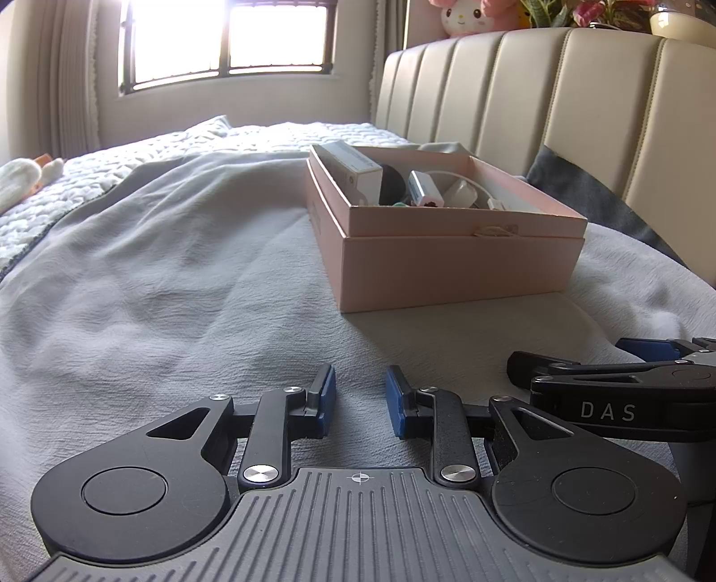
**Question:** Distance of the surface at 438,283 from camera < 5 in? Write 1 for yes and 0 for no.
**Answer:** 0

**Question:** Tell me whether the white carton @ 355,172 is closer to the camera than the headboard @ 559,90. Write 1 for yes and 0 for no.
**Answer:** 1

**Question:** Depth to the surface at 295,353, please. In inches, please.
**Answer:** 6.8 in.

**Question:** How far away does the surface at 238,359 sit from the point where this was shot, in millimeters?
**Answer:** 166 mm.

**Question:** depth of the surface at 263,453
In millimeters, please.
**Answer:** 68 mm.

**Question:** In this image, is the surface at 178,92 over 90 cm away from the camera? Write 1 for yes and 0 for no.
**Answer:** 1

